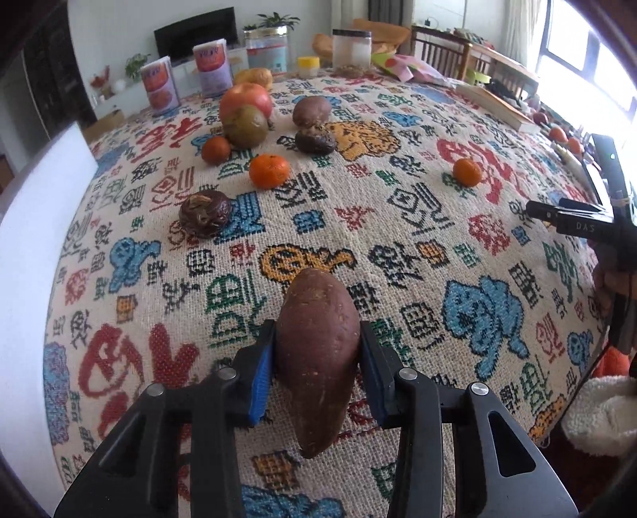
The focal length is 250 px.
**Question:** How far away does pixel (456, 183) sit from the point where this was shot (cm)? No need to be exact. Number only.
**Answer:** 21

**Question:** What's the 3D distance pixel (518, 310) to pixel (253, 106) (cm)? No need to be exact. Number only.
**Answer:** 31

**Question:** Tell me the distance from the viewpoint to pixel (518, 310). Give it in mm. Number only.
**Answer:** 135

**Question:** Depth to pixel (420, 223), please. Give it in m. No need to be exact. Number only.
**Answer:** 0.18

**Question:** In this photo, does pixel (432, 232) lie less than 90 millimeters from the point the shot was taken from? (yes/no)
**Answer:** No

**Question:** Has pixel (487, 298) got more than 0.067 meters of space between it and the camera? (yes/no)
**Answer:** Yes

